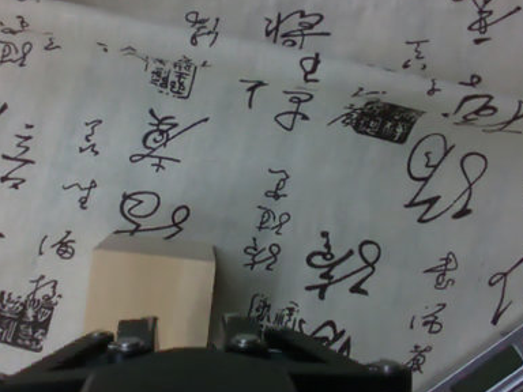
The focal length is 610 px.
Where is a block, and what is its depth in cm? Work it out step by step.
Pixel: (154, 272)
Edge pixels: (89, 286), (211, 299)
Span in pixels = √((211 - 89)² + (299 - 286)²) = 123 px
True span ≈ 5.7 cm
Depth = focal length × true span / span in pixels = 610 × 5.7 / 123 = 28.3 cm
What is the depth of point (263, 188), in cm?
34.3
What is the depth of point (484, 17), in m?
0.345
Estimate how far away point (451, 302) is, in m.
0.342
